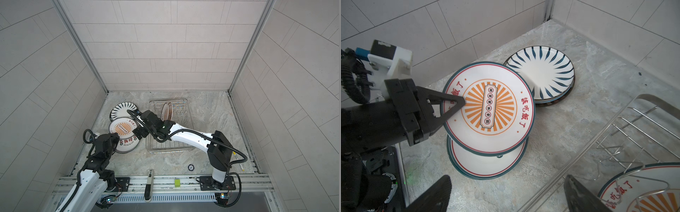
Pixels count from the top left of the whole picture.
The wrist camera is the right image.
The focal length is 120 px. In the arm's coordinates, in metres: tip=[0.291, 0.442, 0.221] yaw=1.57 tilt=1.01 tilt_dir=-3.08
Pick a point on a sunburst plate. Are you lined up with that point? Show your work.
Sunburst plate: pixel (502, 113)
Where the gripper would land if it went straight down: (514, 187)
Error right in the image: about -0.020 m
Error up in the image: about 0.125 m
Image right, in the arm's axes = (cos(yaw), sin(yaw)) = (cos(1.57), sin(1.57)) = (0.001, 1.000)
Image up, in the arm's axes = (-sin(yaw), cos(yaw)) = (-1.000, 0.001)
Move = error right * image right + error up * image up = -0.020 * (0.001, 1.000) + 0.125 * (-1.000, 0.001) = (-0.125, -0.020) m
Target = tip + move = (0.291, 0.442) + (-0.125, -0.020) = (0.166, 0.422) m
Length of the move = sqrt((-0.125)^2 + (-0.020)^2) = 0.127 m
Lined up (within 0.02 m)? 0.127 >= 0.02, so no
